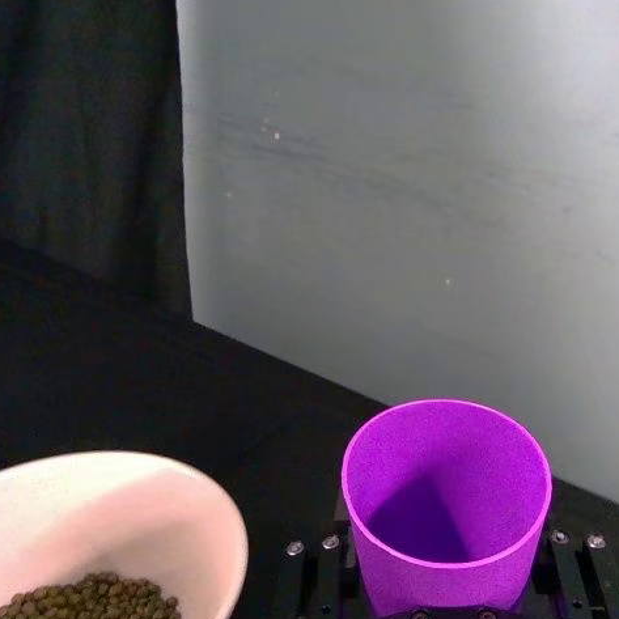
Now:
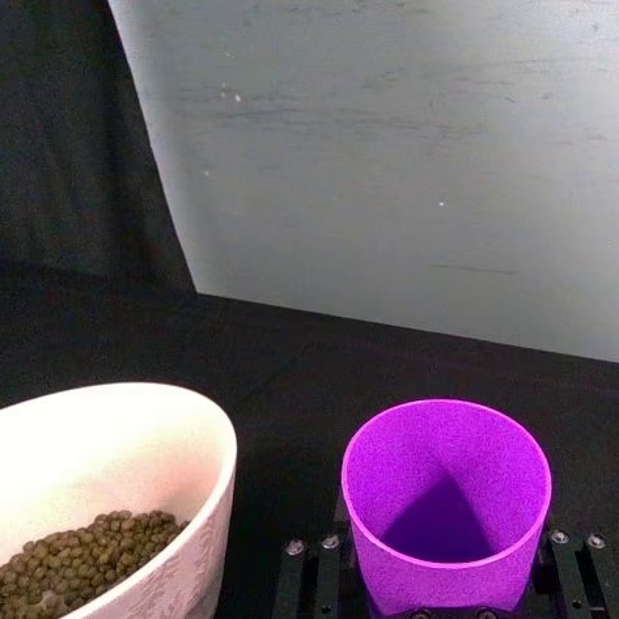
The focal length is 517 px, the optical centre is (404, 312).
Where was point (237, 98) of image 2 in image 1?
[276, 136]
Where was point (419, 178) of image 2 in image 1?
[432, 252]
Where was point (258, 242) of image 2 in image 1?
[262, 272]
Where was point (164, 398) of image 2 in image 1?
[179, 476]
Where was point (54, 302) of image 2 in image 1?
[59, 306]
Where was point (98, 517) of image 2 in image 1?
[88, 576]
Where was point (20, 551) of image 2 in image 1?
[8, 603]
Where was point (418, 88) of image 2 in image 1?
[449, 171]
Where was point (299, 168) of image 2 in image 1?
[319, 214]
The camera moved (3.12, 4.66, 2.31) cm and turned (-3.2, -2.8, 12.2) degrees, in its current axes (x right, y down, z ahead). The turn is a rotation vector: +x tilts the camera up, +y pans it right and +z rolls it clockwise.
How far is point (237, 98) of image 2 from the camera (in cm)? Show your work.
Match in image 1: (276, 136)
Lens distortion: small
Corrected for the turn = (276, 136) rotated by (3.2, 2.8, -12.2) degrees = (263, 135)
Disparity in y = 135 - 98 = 37 px
Pixels from centre = 135 - 312 = -177 px
Depth = (focal length · move down - pixels from centre · move ahead) / disparity = (517 · 4.66 - (-177) · 2.31) / 37 = (2409.22 - (-408.87)) / 37 = 2818.09 / 37 = 76.2 cm
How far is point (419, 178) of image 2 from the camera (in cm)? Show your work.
Match in image 1: (432, 252)
Lens distortion: small
Corrected for the turn = (432, 252) rotated by (3.2, 2.8, -12.2) degrees = (441, 215)
Disparity in y = 215 - 178 = 37 px
Pixels from centre = 215 - 312 = -97 px
Depth = (focal length · move down - pixels from centre · move ahead) / disparity = (517 · 4.66 - (-97) · 2.31) / 37 = (2409.22 - (-224.07)) / 37 = 2633.29 / 37 = 71.2 cm
